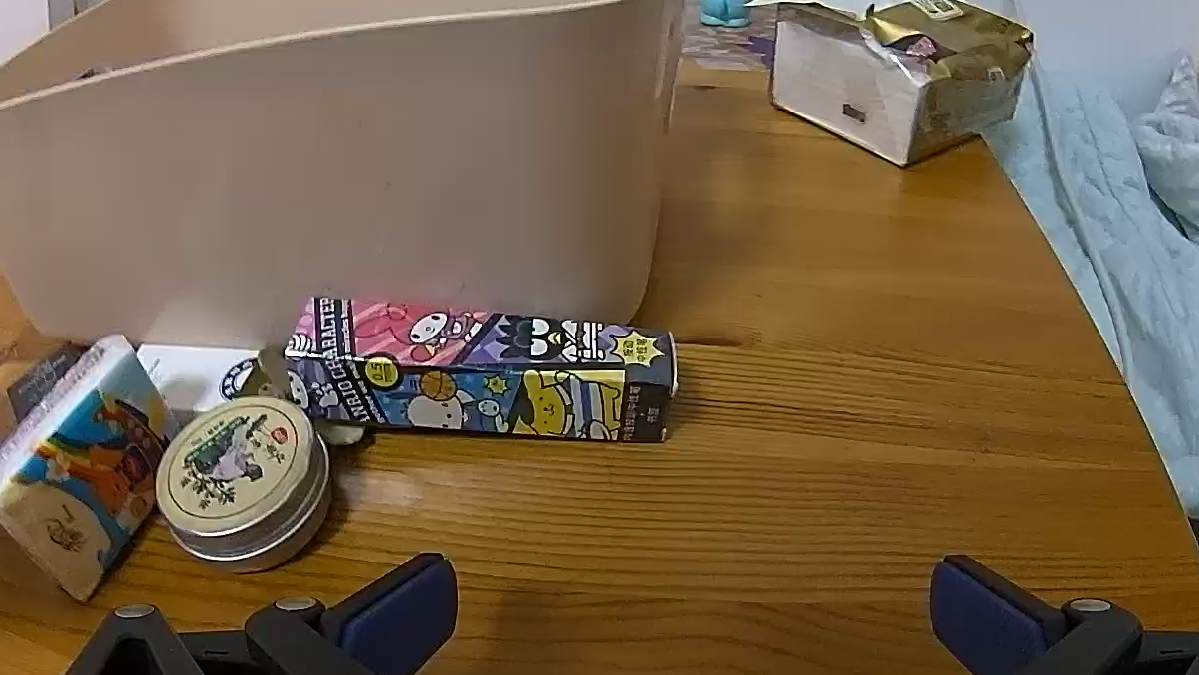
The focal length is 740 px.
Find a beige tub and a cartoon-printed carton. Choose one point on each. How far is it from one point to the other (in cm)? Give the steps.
Beige tub: pixel (431, 110), depth ≈ 16.2 cm
Cartoon-printed carton: pixel (359, 360), depth ≈ 19.1 cm
Difference in the image plane ≈ 6.7 cm
Depth difference = 19.1 - 16.2 = 2.9 cm
Distance = √(difference in the image plane² + depth difference²) = √(6.7² + 2.9²) = 7.3 cm
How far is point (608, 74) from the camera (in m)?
0.169
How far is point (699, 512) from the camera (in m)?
0.204
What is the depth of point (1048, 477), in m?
0.218
